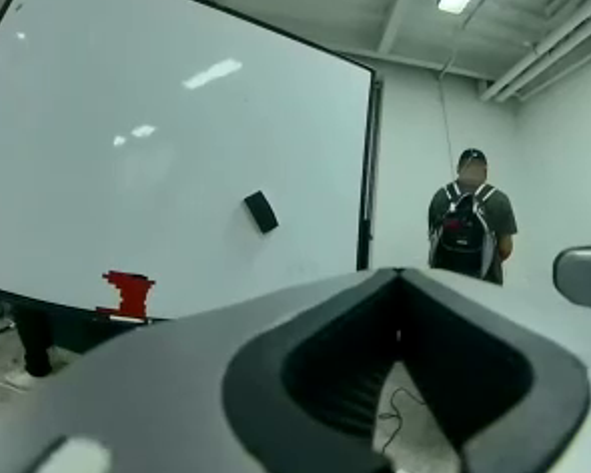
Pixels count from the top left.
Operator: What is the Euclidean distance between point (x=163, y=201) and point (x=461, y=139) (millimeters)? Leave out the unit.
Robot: 2312
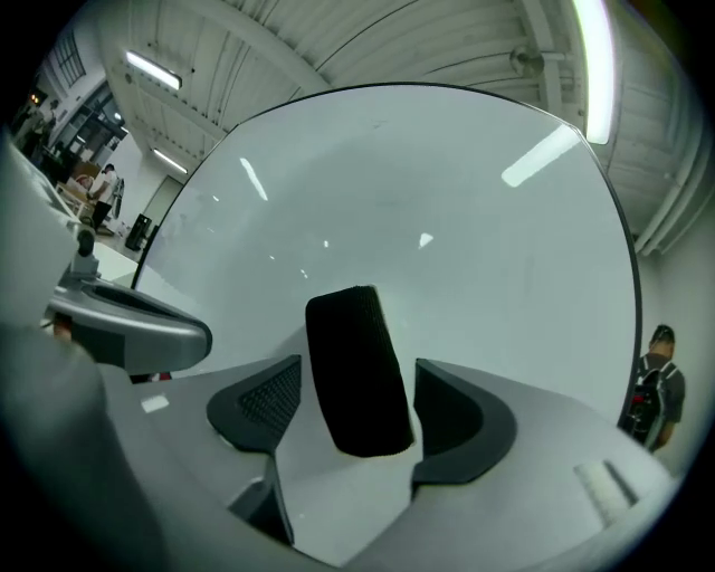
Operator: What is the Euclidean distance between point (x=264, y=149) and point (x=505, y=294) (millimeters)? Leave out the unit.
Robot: 427
